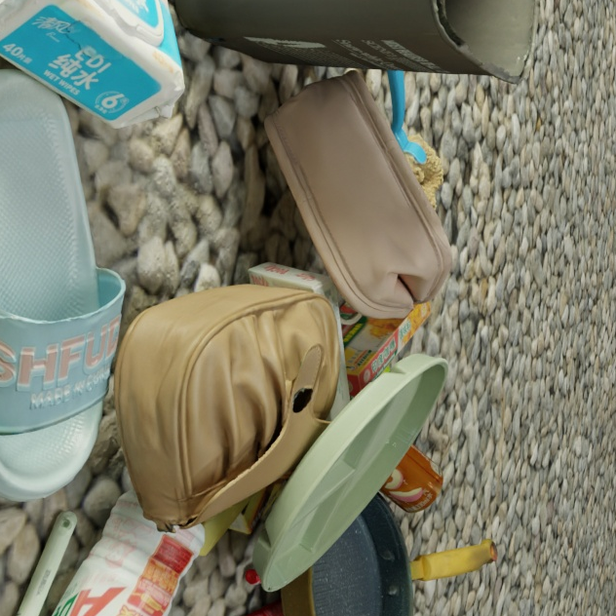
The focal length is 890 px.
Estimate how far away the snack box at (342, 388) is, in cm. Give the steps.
Opposite edges: (264, 263), (345, 406)
Real size ≈ 13.8 cm
Size in the image = √((345 − 264)² + (406 − 263)²) = 164 px
Distance = focal length × real size ÷ size in the image = 890 × 13.8 ÷ 164 = 74.9 cm
